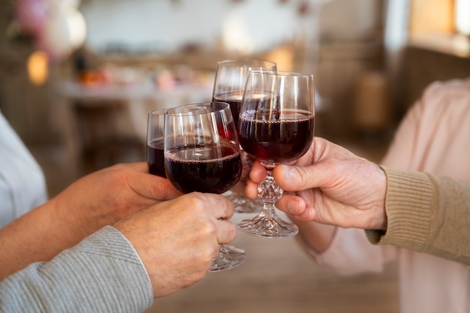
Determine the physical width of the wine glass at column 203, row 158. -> Roughly 69 mm
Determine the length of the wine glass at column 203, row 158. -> Roughly 154 mm
